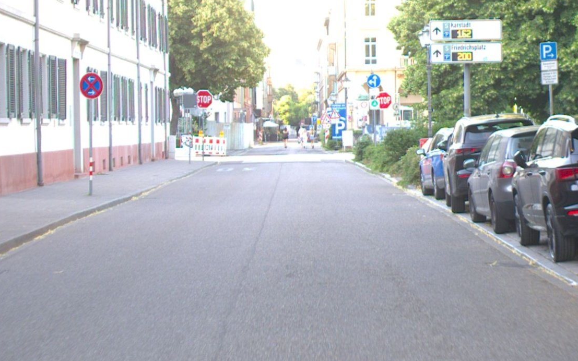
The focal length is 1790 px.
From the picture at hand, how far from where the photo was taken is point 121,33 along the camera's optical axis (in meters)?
59.3

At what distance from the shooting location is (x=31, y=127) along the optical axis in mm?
40506

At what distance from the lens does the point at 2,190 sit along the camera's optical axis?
3689cm

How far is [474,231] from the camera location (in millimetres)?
25546

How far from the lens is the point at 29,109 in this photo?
131 ft

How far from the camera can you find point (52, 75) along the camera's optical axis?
43495mm

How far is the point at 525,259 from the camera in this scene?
20760 millimetres

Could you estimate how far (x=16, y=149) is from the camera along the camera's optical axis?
3829cm

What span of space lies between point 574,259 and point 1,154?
19.2m

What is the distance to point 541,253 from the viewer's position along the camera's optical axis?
2138 centimetres

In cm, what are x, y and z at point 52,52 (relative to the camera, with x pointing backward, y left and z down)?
(-4353, 571, -307)

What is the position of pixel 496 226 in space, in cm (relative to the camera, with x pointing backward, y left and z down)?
(-2670, -310, 69)

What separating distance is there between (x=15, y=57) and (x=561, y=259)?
65.6 feet

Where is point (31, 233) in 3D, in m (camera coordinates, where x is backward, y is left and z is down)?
(-24.91, 3.56, 0.74)
